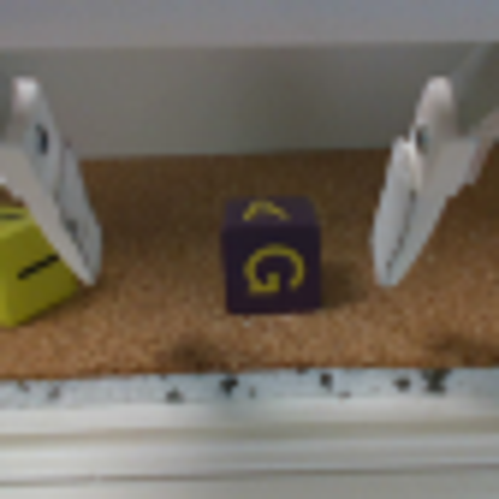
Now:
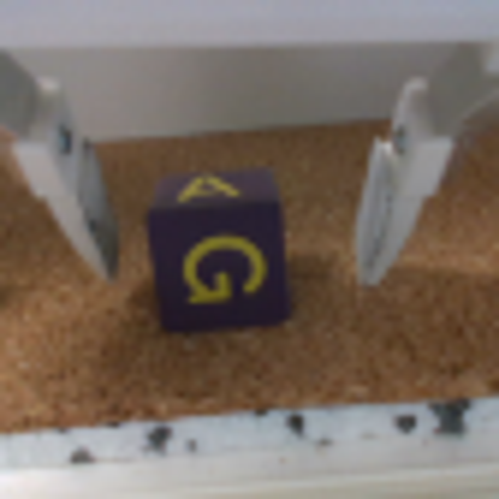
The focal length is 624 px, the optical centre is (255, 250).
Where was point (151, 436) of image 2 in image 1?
[223, 384]
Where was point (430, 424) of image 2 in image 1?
[420, 385]
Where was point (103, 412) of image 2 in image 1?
[191, 366]
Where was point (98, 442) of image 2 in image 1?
[187, 386]
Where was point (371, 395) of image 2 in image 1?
[379, 361]
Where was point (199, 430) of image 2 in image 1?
[257, 381]
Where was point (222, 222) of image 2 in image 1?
[276, 236]
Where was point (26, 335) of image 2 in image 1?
[125, 312]
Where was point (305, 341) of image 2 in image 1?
[332, 325]
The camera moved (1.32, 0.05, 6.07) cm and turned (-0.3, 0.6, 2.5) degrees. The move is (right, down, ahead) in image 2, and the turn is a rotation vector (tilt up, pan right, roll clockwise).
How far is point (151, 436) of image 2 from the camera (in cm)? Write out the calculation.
Match in image 1: (223, 384)
Lens distortion: small
With the camera's turn undone = (223, 384) rotated by (0.3, -0.6, -2.5) degrees = (222, 382)
Shift in x = 222 - 151 = 71 px
Pixels from centre = 222 - 255 = -33 px
Depth = (focal length * move right - pixels from centre * move ahead) / shift = (624 * 1.32 - (-33) * 6.07) / 71 = (823.68 - (-200.31)) / 71 = 1023.99 / 71 = 14.4 cm
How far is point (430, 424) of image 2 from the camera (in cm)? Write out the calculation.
Match in image 1: (420, 385)
Lens distortion: small
With the camera's turn undone = (420, 385) rotated by (0.3, -0.6, -2.5) degrees = (418, 374)
Shift in y = 374 - 424 = -50 px
Pixels from centre = 374 - 250 = 124 px
Depth = (focal length * move down - pixels from centre * move ahead) / shift = (624 * 0.05 - 124 * 6.07) / (-50) = (31.2 - 752.68) / (-50) = -721.48 / (-50) = 14.4 cm
